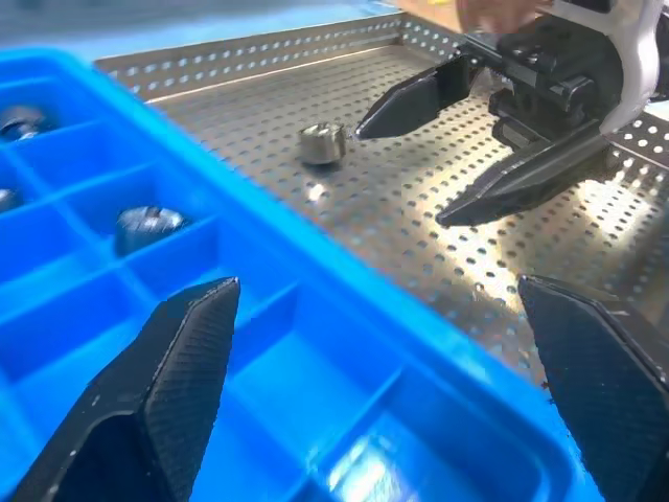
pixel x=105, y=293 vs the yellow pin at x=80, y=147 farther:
Yellow pin not found
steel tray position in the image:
x=439, y=240
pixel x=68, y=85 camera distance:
25.2 cm
